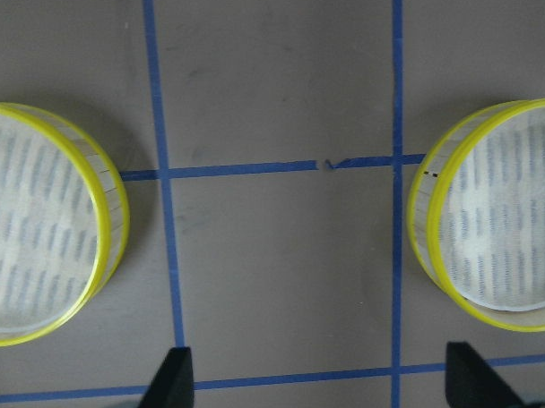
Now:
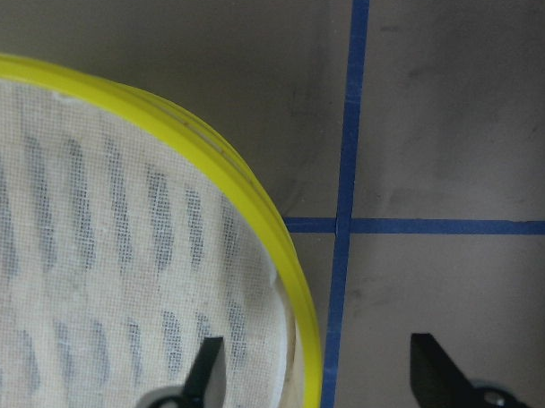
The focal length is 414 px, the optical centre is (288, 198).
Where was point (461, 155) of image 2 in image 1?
[235, 121]
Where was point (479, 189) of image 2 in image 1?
[253, 143]
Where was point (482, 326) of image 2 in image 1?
[277, 237]
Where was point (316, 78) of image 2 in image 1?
[131, 83]
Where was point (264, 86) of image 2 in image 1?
[100, 92]
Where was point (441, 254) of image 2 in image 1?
[236, 188]
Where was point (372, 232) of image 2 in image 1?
[185, 176]
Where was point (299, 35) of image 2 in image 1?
[116, 59]
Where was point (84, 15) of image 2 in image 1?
out of view
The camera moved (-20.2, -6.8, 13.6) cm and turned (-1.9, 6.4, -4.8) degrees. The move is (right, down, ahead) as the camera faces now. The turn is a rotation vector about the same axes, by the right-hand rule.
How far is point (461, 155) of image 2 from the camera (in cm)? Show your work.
Same point in image 1: (235, 121)
Lens distortion: small
With the camera's turn undone = (235, 121) rotated by (1.9, -6.4, 4.8) degrees = (194, 99)
Shift in x = 194 - 461 = -267 px
Pixels from centre = 194 - 288 = -94 px
Depth = (focal length · move right - pixels from centre · move ahead) / shift = (414 · (-20.2) - (-94) · 13.6) / (-267) = (-8362.8 - (-1278.4)) / (-267) = -7084.4 / (-267) = 26.5 cm
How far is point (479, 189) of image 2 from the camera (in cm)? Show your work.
Same point in image 1: (253, 143)
Lens distortion: small
With the camera's turn undone = (253, 143) rotated by (1.9, -6.4, 4.8) degrees = (211, 123)
Shift in x = 211 - 479 = -268 px
Pixels from centre = 211 - 288 = -77 px
Depth = (focal length · move right - pixels from centre · move ahead) / shift = (414 · (-20.2) - (-77) · 13.6) / (-268) = (-8362.8 - (-1047.2)) / (-268) = -7315.6 / (-268) = 27.3 cm
